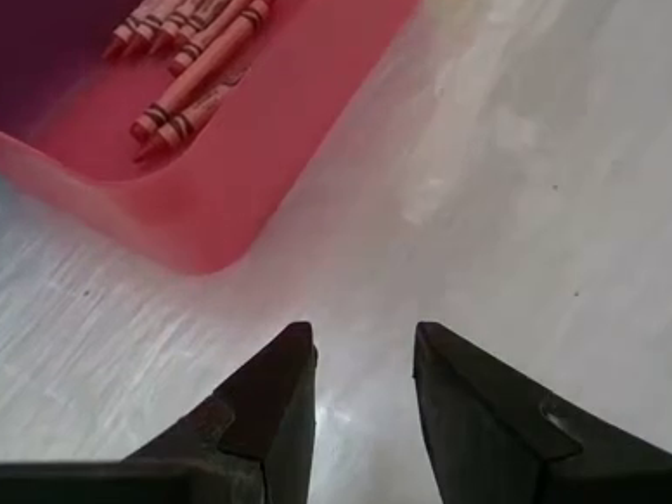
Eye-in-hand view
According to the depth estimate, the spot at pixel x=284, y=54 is 15 centimetres from the camera.
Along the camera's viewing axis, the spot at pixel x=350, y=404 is 16 centimetres out.
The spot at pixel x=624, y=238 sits 18 centimetres from the camera.
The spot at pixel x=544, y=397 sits 7 centimetres from the camera.
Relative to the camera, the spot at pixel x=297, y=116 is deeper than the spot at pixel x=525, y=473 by 11 centimetres.
